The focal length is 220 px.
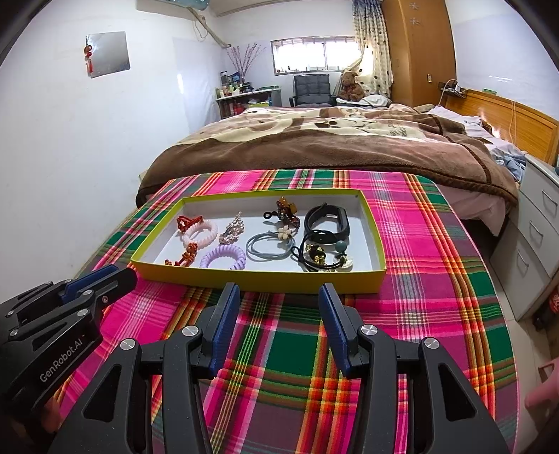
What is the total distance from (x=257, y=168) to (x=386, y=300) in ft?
2.161

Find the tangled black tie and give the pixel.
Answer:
(317, 259)

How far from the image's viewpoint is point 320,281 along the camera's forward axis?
0.602ft

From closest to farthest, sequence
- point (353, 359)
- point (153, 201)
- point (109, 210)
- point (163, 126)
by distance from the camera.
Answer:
1. point (353, 359)
2. point (153, 201)
3. point (109, 210)
4. point (163, 126)

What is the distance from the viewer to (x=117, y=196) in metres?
1.239

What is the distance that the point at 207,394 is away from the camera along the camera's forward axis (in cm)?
12.6

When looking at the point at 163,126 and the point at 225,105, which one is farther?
the point at 225,105

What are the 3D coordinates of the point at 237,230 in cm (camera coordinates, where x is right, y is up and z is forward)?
(-5.5, -0.4, 28.6)

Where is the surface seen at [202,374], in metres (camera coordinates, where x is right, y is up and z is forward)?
(-0.028, -0.053, 0.062)

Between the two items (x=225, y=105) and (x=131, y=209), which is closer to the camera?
(x=131, y=209)

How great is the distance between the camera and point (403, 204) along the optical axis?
0.300m

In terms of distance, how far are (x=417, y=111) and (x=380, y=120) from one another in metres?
0.570

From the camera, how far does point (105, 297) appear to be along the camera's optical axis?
10.0cm

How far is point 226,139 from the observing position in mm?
883

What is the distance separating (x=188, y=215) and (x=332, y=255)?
0.785 ft

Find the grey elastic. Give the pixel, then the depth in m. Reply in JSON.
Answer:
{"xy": [269, 250], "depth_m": 0.253}

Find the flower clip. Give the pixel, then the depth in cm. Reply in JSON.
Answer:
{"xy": [284, 233], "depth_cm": 25.3}

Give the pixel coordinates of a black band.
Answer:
(327, 218)

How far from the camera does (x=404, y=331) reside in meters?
0.149

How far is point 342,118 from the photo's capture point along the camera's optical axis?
3.425 feet

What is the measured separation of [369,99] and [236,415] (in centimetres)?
284.4
